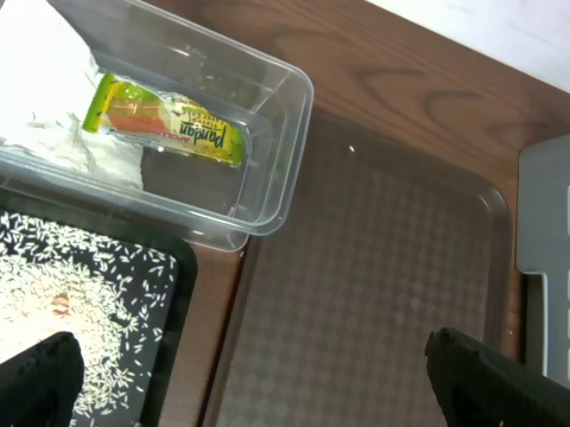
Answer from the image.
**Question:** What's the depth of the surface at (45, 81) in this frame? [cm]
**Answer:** ~28.5 cm

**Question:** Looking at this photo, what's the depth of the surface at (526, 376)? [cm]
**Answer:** ~7.0 cm

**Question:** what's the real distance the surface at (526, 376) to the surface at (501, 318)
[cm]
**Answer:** ~43.4 cm

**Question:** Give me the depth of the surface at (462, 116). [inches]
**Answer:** ~19.8 in

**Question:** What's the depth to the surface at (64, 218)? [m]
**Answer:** ~0.305 m

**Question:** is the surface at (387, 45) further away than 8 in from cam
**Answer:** yes

